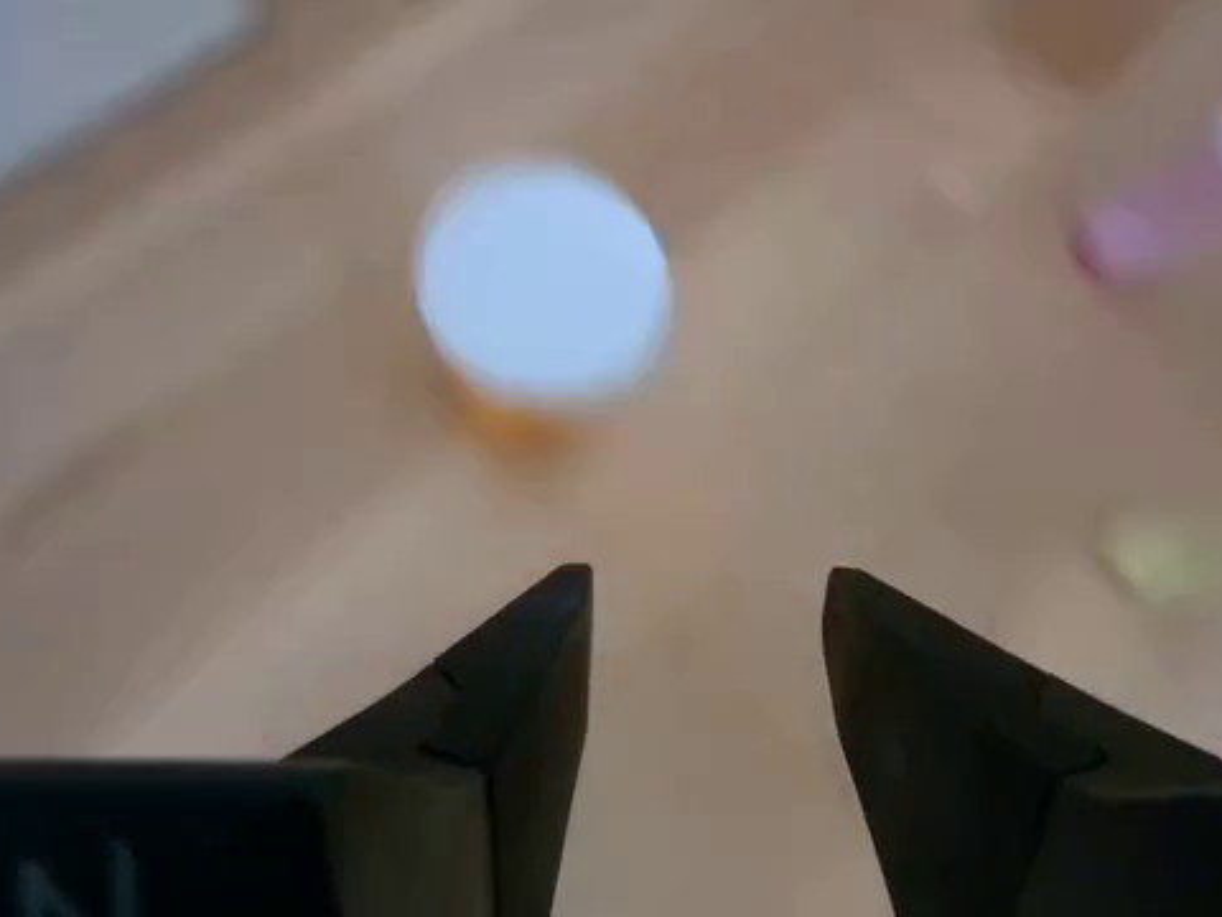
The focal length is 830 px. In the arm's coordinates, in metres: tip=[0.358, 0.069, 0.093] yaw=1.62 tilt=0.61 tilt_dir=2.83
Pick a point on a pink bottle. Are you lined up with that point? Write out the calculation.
Pink bottle: at (1202, 189)
Going straight down, the gripper lands at: (581, 630)
Offset right in the picture ≈ 0.151 m
Offset up in the picture ≈ 0.112 m
Picture right, in the arm's axes = (cos(yaw), sin(yaw)) = (cos(1.62), sin(1.62)) = (-0.049, 0.999)
Picture up, in the arm's axes = (-sin(yaw), cos(yaw)) = (-0.999, -0.049)
Move = offset right · picture right + offset up · picture up = 0.151 · (-0.049, 0.999) + 0.112 · (-0.999, -0.049) = (-0.119, 0.145) m
New position = tip + move = (0.358, 0.069) + (-0.119, 0.145) = (0.239, 0.214) m
Length of the move = √((-0.119)² + 0.145²) = 0.188 m
Lined up (within 0.02 m)? 0.188 ≥ 0.02, so no
